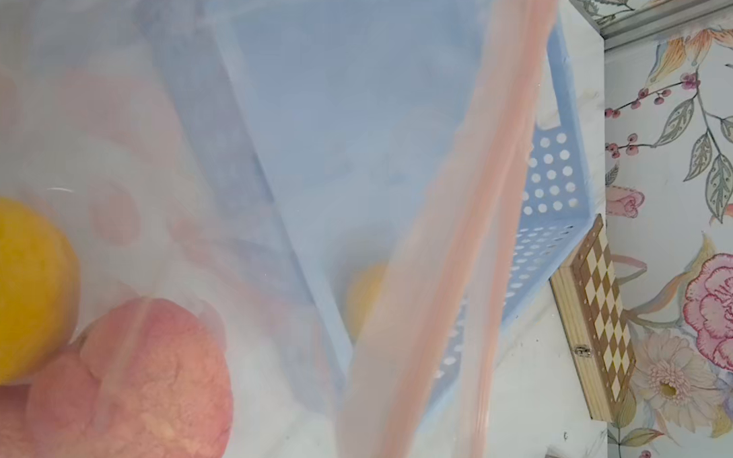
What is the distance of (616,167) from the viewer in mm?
766

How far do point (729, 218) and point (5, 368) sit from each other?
813 mm

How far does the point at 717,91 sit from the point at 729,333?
32.6cm

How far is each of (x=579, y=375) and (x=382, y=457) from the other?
589 mm

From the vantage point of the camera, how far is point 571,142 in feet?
1.388

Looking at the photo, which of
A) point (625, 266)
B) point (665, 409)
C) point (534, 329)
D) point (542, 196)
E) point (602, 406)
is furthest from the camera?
point (625, 266)

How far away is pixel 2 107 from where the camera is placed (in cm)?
19.6

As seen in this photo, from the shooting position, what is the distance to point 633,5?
0.742m

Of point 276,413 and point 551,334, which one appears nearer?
point 276,413

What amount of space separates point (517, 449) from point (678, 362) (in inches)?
14.32

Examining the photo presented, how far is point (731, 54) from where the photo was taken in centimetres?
68.2

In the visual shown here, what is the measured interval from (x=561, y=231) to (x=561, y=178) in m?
0.047

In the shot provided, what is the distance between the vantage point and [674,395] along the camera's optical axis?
0.661 m

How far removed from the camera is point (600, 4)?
0.745 m

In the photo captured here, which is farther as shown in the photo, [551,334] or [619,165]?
[619,165]

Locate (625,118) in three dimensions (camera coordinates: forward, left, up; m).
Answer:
(0.767, -0.421, 0.164)

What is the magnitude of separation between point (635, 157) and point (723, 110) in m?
0.120

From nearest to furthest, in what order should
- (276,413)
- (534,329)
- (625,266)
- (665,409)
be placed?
(276,413) → (534,329) → (665,409) → (625,266)

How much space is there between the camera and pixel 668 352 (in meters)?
0.675

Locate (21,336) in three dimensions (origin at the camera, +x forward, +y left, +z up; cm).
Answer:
(14.5, 11.3, -3.4)

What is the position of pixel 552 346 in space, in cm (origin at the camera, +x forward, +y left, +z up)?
(54.2, -22.6, -13.6)

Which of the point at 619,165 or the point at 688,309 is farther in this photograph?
the point at 619,165

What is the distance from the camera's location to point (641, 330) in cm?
70.4
